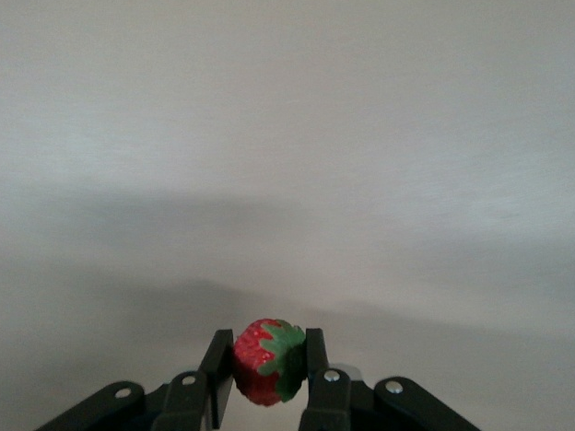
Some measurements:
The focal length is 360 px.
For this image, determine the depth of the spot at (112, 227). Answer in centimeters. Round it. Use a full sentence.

The camera sees the spot at (112, 227) at a depth of 23 centimetres.

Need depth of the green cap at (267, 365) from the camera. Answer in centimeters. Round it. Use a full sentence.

From where the picture was taken, the green cap at (267, 365) is about 13 centimetres away.

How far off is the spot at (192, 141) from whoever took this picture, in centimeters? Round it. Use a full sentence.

The estimated depth of the spot at (192, 141) from the camera is 23 centimetres.

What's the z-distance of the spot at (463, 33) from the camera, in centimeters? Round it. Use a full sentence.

From the viewpoint of this photo, the spot at (463, 33) is 21 centimetres away.

